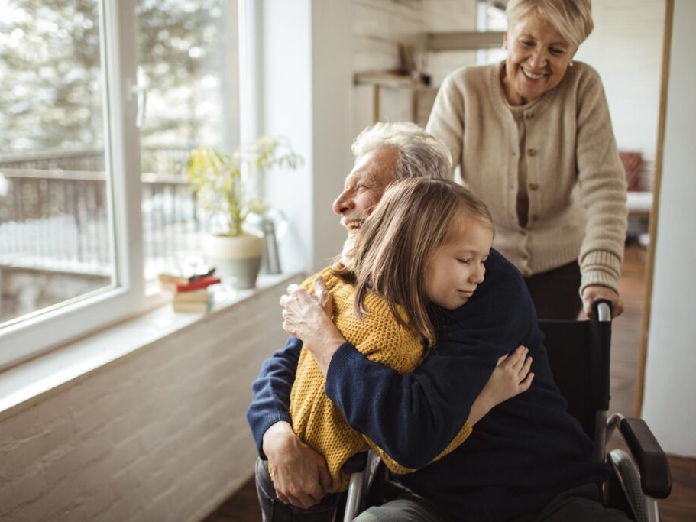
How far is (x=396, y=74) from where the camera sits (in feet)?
13.0

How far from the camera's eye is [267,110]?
3.01 m

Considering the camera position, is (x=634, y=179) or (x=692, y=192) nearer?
(x=692, y=192)

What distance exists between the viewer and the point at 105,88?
7.29 feet

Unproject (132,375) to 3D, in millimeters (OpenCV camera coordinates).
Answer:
(-590, 314, 2031)

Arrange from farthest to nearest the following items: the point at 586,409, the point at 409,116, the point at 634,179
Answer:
the point at 634,179 → the point at 409,116 → the point at 586,409

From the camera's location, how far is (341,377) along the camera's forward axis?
1.26 metres

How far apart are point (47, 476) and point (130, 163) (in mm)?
977

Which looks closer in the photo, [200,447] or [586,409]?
[586,409]

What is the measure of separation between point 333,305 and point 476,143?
80 cm

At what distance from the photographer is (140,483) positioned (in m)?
2.09

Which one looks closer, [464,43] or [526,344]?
[526,344]

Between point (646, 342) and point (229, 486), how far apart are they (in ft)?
5.63

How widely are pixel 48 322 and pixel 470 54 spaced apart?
4.55 meters

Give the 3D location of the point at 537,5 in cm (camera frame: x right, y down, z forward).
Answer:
(45, -60, 176)

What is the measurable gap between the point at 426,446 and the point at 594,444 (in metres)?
0.55

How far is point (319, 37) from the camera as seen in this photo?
9.62 ft

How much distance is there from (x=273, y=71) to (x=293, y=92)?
13cm

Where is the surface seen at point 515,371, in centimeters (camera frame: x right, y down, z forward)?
(29, 19, 129)

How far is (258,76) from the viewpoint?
9.78 feet

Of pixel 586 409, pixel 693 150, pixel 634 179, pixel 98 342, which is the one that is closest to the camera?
pixel 586 409

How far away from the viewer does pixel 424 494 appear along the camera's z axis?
138 cm

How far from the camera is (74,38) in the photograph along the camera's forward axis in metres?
2.11
